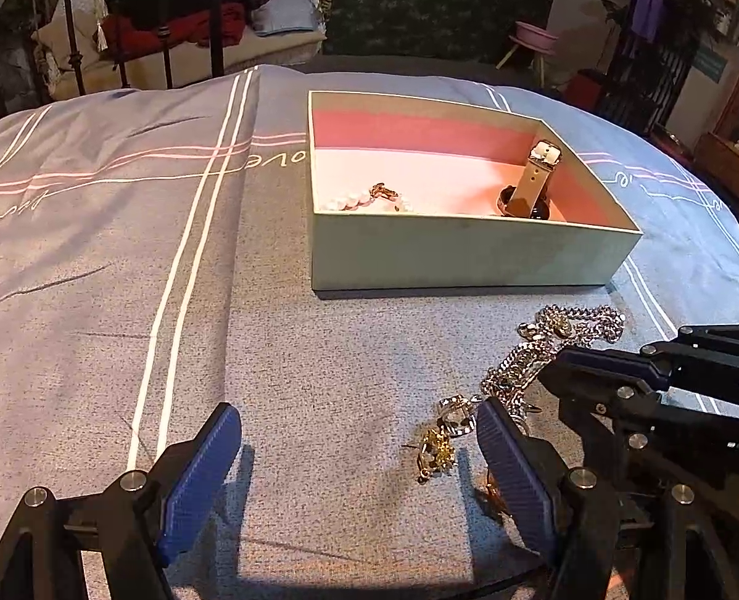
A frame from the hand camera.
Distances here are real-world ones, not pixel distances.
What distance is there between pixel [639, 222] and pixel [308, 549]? 0.361 m
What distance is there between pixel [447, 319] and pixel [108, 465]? 0.169 m
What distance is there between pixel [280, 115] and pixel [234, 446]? 0.310 m
